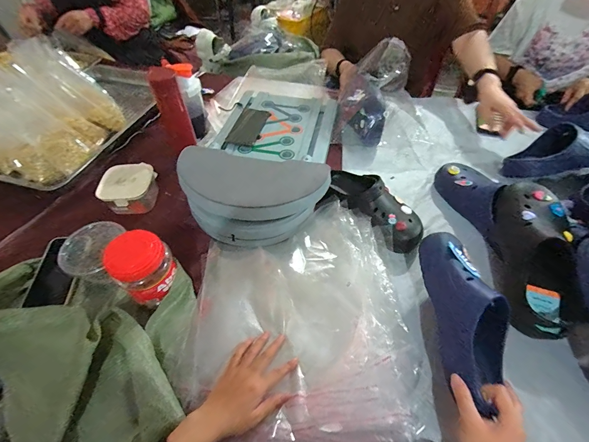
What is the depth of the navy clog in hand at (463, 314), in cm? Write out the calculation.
Edge pixels: (450, 233), (490, 419)
Real size ≈ 28.5 cm
Apparent size = sqrt((490 - 450)^2 + (419 - 233)^2) = 190 px
Focal length ≈ 290 px
Depth = focal length * real size / apparent size = 290 * 28.5 / 190 = 43.5 cm
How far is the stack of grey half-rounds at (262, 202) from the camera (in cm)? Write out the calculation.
Edge pixels: (176, 166), (328, 187)
Real size ≈ 32.8 cm
Apparent size = sqrt((328 - 176)^2 + (187 - 166)^2) = 153 px
Depth = focal length * real size / apparent size = 290 * 32.8 / 153 = 62.2 cm
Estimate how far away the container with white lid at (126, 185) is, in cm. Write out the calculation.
Edge pixels: (95, 191), (158, 191)
Real size ≈ 15.0 cm
Apparent size = 158 - 95 = 63 px
Depth = focal length * real size / apparent size = 290 * 15.0 / 63 = 69.0 cm
